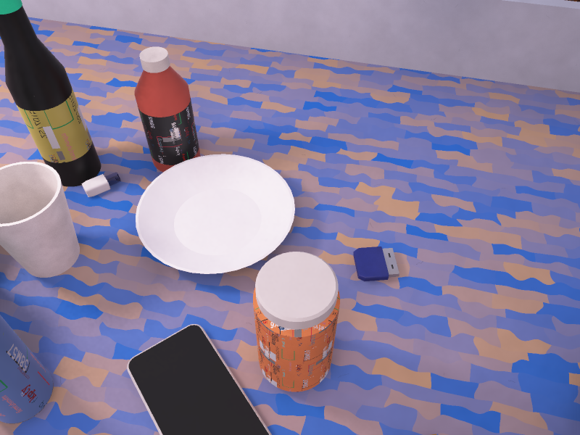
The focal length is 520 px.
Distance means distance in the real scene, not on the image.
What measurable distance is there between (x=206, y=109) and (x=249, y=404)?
430mm

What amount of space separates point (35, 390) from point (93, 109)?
1.390 ft

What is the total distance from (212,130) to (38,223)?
0.933 feet

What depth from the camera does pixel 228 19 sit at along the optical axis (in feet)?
2.635

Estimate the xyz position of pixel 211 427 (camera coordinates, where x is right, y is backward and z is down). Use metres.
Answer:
(-0.067, -0.437, 0.178)

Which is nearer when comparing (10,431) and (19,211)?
(10,431)

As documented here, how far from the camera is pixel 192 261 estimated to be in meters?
0.542

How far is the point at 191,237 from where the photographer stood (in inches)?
22.60

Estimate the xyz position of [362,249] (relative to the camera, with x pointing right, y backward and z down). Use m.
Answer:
(0.078, -0.559, 0.034)

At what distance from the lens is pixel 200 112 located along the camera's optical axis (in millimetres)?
724

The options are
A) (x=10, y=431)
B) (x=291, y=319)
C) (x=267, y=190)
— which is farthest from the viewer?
(x=267, y=190)

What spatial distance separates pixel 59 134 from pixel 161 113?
11.4 centimetres

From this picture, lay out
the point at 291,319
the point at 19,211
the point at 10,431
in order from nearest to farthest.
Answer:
1. the point at 291,319
2. the point at 10,431
3. the point at 19,211

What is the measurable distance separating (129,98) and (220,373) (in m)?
0.449

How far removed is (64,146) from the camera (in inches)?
22.94

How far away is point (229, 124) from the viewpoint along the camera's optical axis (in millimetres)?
707

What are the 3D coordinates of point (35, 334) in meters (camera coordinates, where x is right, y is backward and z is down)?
(-0.248, -0.501, 0.114)

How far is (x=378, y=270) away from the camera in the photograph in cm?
54.0

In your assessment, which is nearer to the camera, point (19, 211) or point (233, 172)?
point (19, 211)

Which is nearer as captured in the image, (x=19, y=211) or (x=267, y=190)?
(x=19, y=211)

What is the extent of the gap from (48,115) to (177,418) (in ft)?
1.118

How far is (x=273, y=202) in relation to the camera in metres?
0.597

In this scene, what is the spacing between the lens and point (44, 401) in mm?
449
